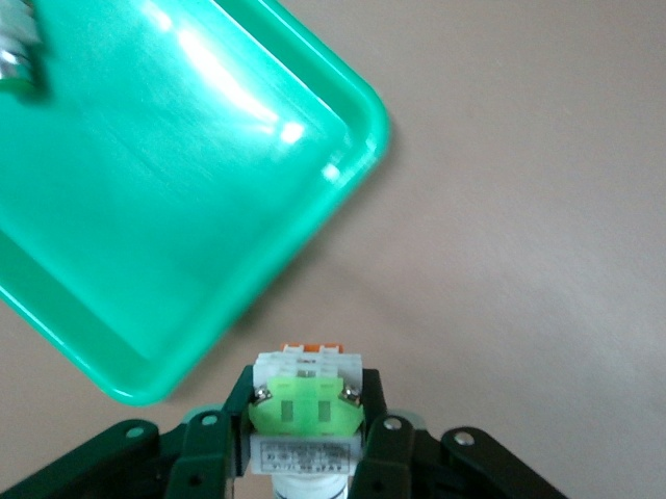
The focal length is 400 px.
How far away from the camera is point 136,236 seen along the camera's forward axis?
0.268 meters

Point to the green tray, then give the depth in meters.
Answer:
(157, 187), 0.262 meters

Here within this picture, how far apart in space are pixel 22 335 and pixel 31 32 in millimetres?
204

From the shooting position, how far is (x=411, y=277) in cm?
25.6

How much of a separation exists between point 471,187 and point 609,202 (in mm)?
81

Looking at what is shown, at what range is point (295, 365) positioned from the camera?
12.8cm

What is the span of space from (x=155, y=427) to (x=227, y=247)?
0.160 metres

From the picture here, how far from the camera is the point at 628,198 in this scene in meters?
0.237

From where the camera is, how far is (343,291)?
0.858 ft

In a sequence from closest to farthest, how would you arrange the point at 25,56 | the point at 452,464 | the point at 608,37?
the point at 452,464
the point at 608,37
the point at 25,56

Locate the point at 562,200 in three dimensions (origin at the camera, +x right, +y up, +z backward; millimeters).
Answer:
(136, 32, -241)

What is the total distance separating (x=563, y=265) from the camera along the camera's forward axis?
0.808 ft

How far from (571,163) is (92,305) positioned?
1.066 feet

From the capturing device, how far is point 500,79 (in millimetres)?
234

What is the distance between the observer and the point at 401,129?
24.3 centimetres

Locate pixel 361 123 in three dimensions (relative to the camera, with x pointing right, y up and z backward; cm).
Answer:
(1.4, 7.4, -22.9)

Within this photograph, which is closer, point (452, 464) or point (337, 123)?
point (452, 464)

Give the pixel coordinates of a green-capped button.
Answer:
(304,399)

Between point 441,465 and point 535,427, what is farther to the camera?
point 535,427
